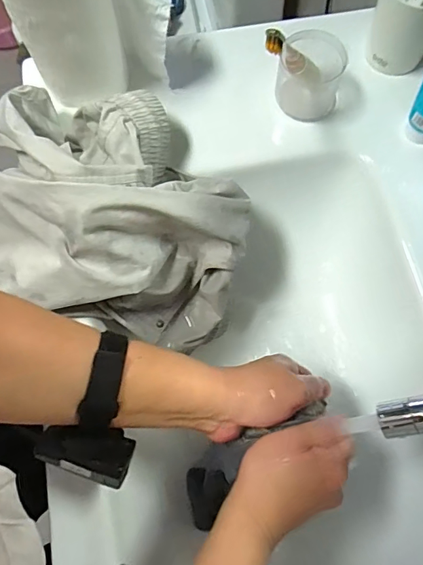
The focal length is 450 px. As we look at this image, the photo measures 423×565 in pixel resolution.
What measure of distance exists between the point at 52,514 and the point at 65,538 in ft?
0.075

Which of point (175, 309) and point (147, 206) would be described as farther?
point (175, 309)

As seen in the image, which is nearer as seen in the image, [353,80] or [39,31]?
[39,31]

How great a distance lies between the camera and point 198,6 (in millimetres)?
1207

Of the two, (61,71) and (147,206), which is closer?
(147,206)

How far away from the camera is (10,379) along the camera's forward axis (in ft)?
0.996

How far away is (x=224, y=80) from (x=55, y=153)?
260mm

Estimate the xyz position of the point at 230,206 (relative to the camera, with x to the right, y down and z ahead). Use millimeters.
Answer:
(19, -77, 447)

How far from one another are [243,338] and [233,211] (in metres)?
0.193

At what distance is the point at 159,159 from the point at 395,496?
0.456 meters

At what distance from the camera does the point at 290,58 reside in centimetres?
43.6

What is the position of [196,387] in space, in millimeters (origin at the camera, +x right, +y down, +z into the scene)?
(-11, 80, 353)

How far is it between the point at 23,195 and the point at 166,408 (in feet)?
0.754

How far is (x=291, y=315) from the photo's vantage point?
0.571 metres

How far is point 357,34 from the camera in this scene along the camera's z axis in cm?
54.6

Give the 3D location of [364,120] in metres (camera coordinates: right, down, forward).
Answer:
(0.188, -0.199, 0.528)

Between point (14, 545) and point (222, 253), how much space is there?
296 mm

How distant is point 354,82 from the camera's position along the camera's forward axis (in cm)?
53.1

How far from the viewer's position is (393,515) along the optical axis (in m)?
0.499

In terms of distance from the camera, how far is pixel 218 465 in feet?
1.407

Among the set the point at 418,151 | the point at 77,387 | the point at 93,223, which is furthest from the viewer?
the point at 418,151

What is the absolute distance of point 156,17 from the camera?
44.8cm

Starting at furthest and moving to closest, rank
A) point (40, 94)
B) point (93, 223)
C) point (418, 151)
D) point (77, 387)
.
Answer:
point (418, 151) → point (40, 94) → point (93, 223) → point (77, 387)
